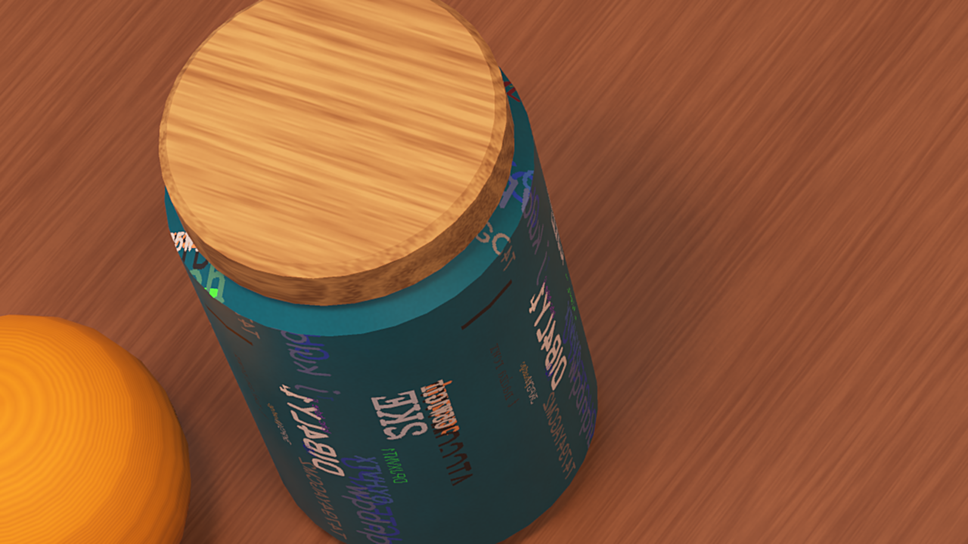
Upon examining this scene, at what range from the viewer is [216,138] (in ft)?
2.238

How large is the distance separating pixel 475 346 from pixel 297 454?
62mm

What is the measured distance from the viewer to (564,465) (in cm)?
76.5

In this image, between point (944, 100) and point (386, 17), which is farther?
point (944, 100)

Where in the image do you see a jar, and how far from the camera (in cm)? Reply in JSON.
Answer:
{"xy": [381, 267], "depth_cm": 66.4}

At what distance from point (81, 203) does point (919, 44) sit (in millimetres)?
207

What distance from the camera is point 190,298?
820 millimetres

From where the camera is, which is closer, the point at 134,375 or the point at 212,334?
the point at 134,375

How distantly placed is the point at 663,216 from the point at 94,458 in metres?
0.158

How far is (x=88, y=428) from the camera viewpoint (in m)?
0.733

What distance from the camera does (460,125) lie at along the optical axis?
67.5 cm

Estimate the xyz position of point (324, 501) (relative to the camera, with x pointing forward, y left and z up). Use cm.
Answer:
(75.7, 3.5, -5.1)

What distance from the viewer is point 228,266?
674 mm

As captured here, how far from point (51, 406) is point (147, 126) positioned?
131 millimetres

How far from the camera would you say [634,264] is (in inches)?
31.73

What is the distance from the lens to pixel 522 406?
0.730 metres

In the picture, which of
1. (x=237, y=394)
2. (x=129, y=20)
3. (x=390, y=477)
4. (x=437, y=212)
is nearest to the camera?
(x=437, y=212)

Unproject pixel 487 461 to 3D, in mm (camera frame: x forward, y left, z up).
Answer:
(737, -1, -41)
